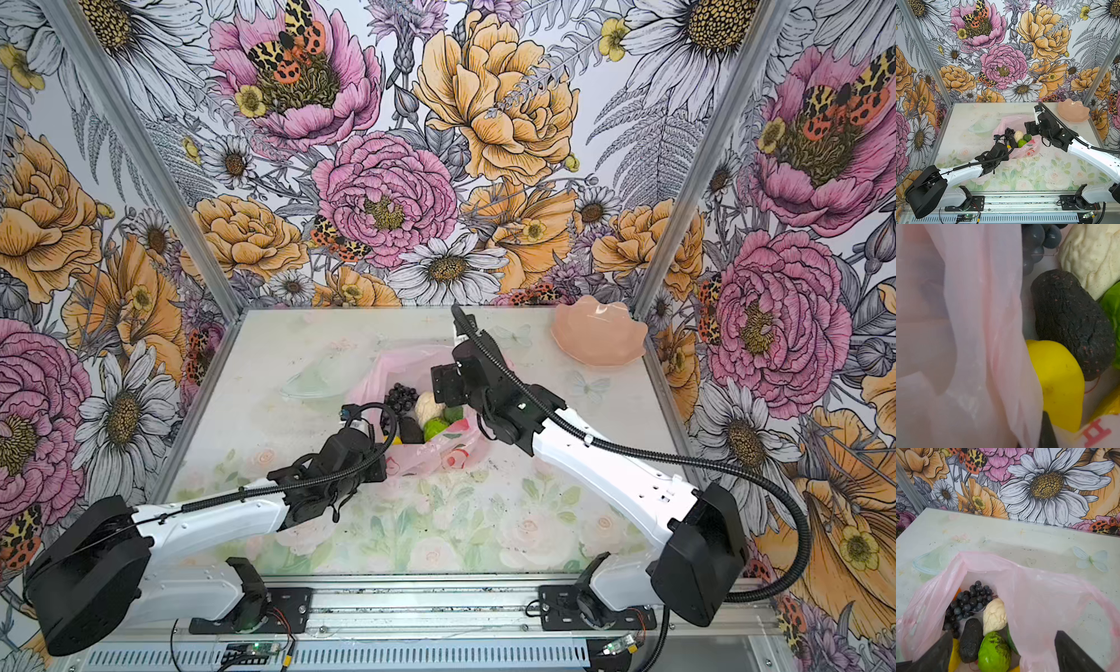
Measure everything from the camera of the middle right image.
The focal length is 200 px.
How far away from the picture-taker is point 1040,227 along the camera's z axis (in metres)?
0.141

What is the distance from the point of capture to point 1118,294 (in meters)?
0.147

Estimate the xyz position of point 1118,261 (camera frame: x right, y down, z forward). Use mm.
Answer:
(91, -58, 152)

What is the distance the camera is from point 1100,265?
0.153 metres

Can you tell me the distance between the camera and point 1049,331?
0.145m

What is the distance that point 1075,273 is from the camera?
165 millimetres

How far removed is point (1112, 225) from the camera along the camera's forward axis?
147 millimetres

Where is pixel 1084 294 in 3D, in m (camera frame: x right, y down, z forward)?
(0.057, -0.030, 0.144)

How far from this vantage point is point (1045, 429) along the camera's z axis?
78mm

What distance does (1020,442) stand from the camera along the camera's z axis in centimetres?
7.7

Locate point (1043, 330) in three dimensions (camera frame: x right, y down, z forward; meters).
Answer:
(0.027, -0.005, 0.151)

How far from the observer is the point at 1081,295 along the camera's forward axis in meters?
0.142

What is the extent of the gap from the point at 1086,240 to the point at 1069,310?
0.204 feet

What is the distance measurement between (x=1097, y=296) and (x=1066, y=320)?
4.7cm
